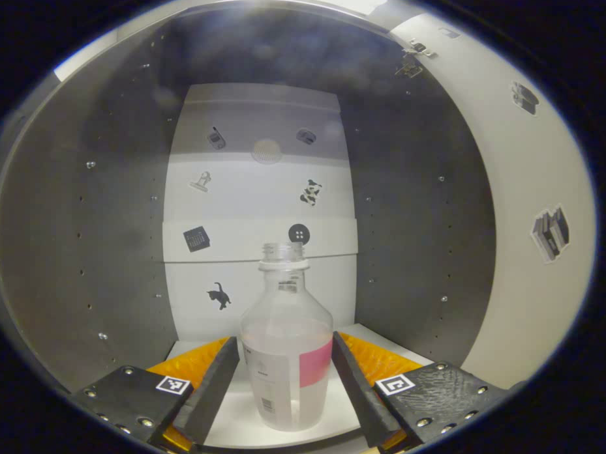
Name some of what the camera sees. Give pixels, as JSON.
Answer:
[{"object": "cabinet door", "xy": [520, 210]}, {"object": "white cabinet floor", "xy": [234, 425]}, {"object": "clear bottle", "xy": [286, 348]}]

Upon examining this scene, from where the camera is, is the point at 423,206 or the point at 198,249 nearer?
the point at 423,206

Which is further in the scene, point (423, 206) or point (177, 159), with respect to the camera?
point (177, 159)

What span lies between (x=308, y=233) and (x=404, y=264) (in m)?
0.184

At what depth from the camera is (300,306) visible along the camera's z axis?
0.369 feet

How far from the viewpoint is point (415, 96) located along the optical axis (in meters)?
0.217

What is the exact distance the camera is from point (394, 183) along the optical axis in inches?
12.05

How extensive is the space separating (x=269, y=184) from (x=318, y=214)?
0.115 m

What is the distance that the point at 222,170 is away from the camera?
35.5 cm

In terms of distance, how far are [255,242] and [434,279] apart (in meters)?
0.292

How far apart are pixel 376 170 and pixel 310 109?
25.2 cm

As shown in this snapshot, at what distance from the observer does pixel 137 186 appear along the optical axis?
0.652 feet

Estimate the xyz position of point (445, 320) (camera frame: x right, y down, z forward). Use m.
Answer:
(0.185, 0.130, 0.192)

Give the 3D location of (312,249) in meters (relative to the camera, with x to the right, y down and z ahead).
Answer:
(0.019, 0.047, 0.386)

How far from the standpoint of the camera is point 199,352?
0.329 ft

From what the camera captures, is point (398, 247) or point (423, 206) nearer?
point (423, 206)

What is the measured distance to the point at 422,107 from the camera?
0.214 m

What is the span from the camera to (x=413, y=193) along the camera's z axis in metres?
0.268
